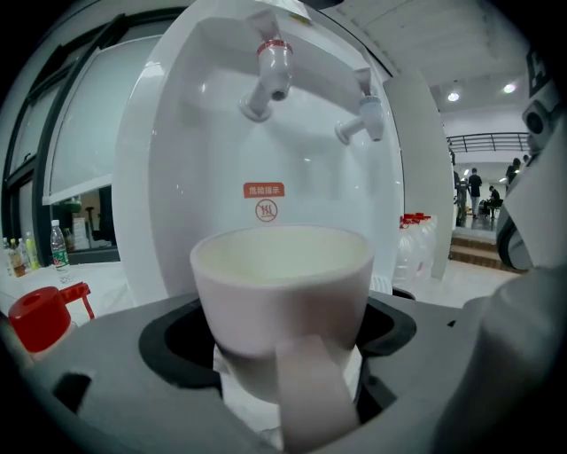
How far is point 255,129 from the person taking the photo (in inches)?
4.03

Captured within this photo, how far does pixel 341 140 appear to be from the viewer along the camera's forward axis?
123mm

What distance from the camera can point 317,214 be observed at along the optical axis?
0.117 metres

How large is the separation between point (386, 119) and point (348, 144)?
9.5 cm

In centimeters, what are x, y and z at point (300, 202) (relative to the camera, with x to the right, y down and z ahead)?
(1.5, -2.0, 11.2)

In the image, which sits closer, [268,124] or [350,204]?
[268,124]

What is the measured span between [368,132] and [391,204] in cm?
9.7

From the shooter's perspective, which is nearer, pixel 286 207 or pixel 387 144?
pixel 286 207

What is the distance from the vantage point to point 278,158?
0.322 feet

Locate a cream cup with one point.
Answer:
(283, 284)

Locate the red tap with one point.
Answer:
[270, 75]

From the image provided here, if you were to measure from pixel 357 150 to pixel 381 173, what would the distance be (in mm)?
47

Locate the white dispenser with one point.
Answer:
(178, 177)

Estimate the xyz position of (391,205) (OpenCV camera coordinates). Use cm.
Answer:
(14.4, -2.8, 14.9)

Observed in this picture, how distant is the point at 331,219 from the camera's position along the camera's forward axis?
0.125 metres

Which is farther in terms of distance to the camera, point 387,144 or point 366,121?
point 387,144

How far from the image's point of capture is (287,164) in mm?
101

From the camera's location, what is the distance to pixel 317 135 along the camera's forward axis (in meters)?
0.110

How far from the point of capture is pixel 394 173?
14.1 centimetres

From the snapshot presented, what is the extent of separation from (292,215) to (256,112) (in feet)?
0.337
